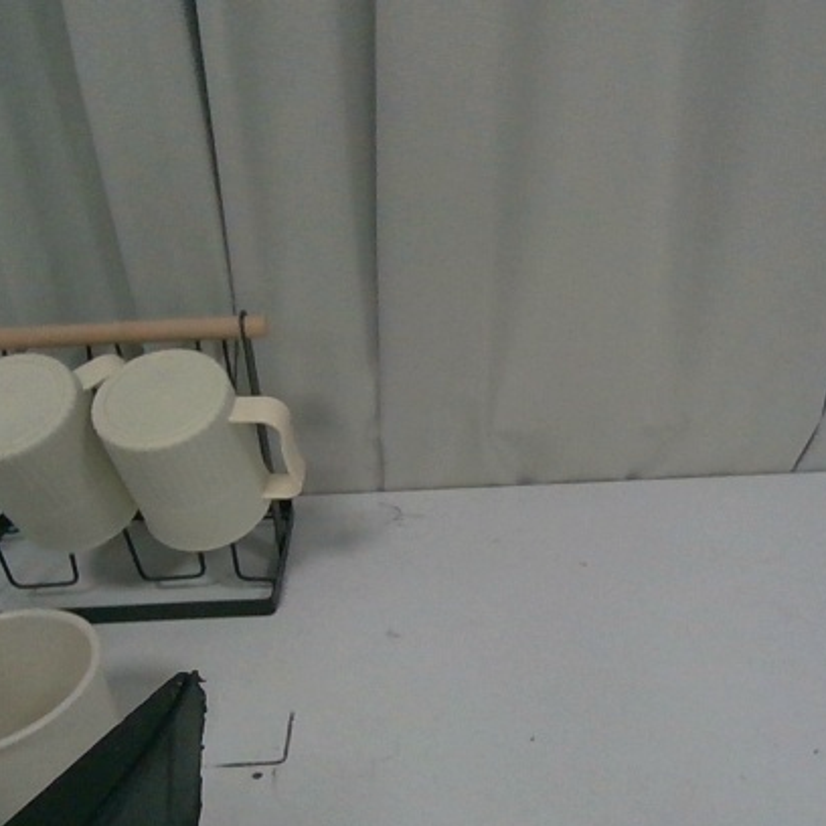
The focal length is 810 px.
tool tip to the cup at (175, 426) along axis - 30.5 cm
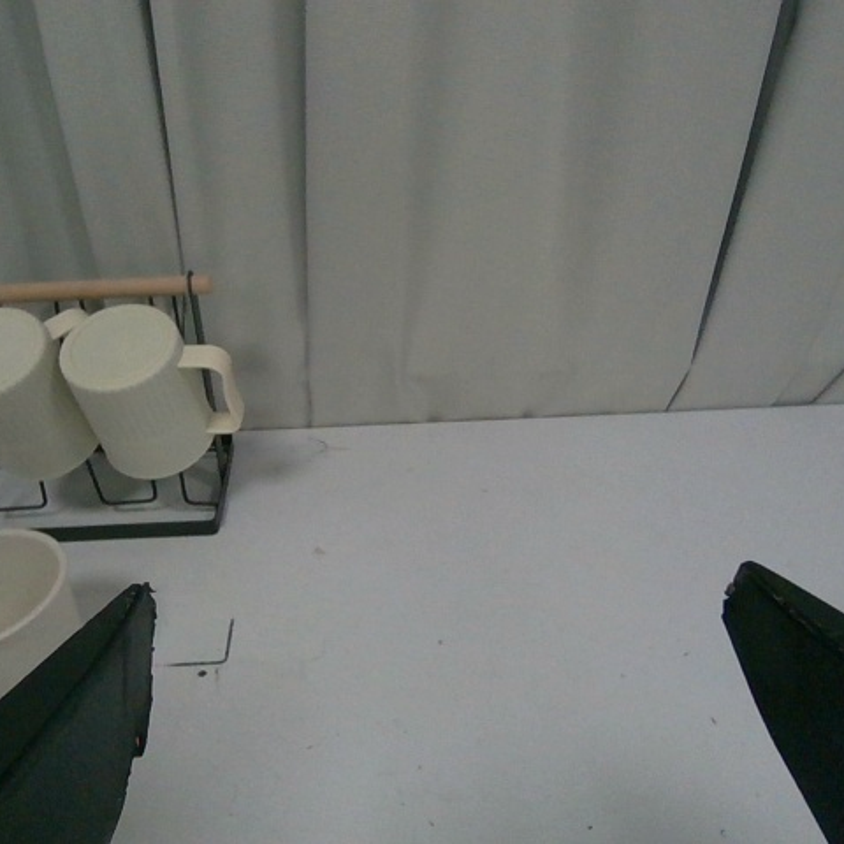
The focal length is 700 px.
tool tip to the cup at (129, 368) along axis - 30.8 cm
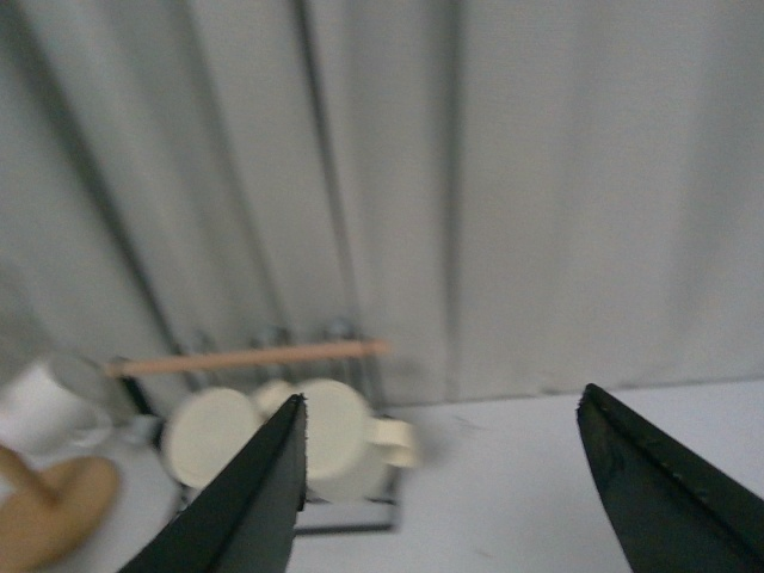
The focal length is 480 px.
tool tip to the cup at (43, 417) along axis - 22.5 cm
